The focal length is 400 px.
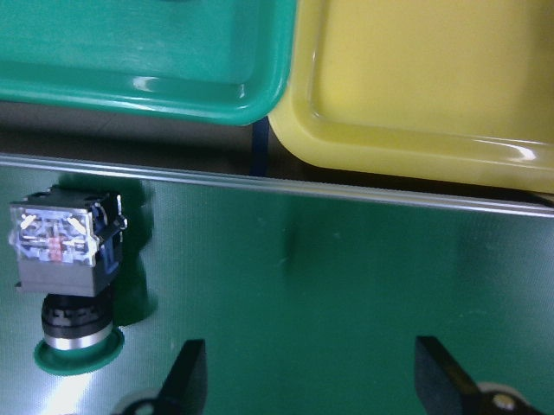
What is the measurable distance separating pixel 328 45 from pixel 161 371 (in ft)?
0.65

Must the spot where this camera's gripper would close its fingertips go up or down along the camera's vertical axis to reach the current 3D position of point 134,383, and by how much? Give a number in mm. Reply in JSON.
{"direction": "down", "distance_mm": 35}

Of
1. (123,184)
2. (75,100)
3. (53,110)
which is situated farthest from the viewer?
(53,110)

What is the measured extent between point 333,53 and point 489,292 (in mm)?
151

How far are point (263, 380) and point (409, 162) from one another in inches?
5.45

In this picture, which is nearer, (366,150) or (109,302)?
(109,302)

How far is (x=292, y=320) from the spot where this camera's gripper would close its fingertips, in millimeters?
39

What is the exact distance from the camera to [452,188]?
0.23 metres

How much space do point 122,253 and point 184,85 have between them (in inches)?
3.99

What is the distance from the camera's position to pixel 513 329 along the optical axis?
7.78 inches

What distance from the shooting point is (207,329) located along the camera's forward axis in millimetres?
201

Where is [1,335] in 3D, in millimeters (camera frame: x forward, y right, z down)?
(206, -143, 66)

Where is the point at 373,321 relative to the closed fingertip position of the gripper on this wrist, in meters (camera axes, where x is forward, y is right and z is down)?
(0.038, 0.035, -0.002)

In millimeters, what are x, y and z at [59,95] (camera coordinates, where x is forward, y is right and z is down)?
(213, -116, -59)

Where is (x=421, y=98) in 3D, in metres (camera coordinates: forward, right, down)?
(0.235, 0.083, -0.063)

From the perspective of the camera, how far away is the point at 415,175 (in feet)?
0.72

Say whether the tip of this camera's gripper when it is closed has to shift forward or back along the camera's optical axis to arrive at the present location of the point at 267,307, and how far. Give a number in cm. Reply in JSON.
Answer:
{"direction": "forward", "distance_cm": 3.8}

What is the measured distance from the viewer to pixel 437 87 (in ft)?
0.76

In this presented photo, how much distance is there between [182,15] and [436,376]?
21.5cm

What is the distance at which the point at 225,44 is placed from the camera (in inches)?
8.96

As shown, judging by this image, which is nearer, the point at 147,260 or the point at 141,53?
the point at 147,260

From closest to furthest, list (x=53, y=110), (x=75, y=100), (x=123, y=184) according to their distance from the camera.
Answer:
1. (x=123, y=184)
2. (x=75, y=100)
3. (x=53, y=110)

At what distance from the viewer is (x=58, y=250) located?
16.7 centimetres

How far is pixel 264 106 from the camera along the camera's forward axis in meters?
0.21

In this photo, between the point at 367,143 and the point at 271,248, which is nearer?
the point at 271,248

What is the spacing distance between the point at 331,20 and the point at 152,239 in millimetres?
153

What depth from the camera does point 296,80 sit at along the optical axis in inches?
8.37
